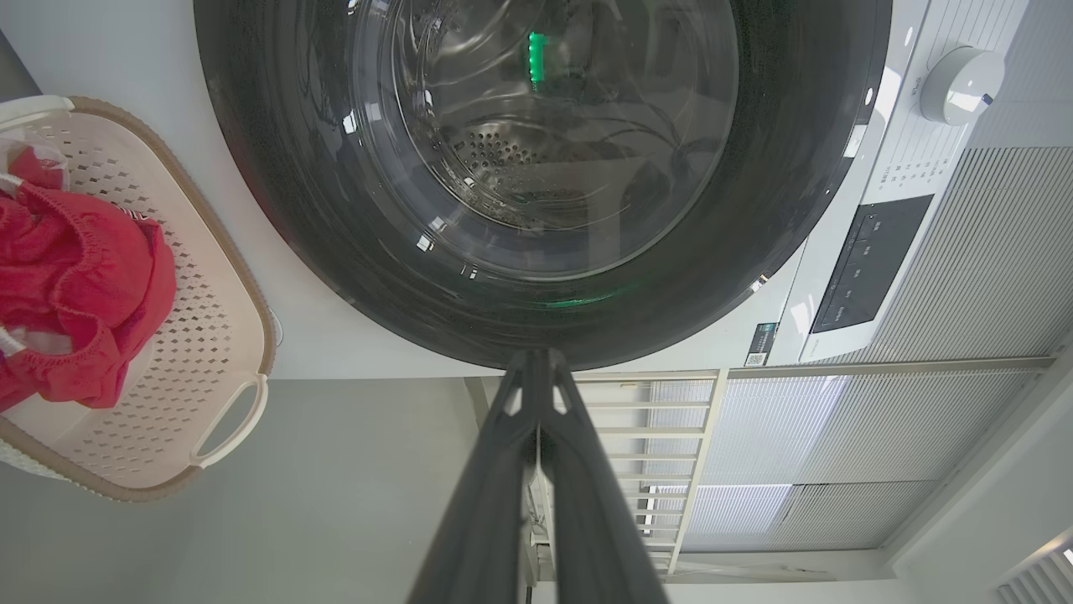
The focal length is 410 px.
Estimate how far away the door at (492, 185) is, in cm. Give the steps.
Actual span: about 45.6 cm
Edges: (247, 185), (838, 185)
Span in the image = 838 - 247 = 591 px
Depth = focal length * actual span / span in the image = 410 * 45.6 / 591 = 31.6 cm
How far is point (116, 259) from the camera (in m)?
0.315
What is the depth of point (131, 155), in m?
0.322
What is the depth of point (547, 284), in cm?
39.8
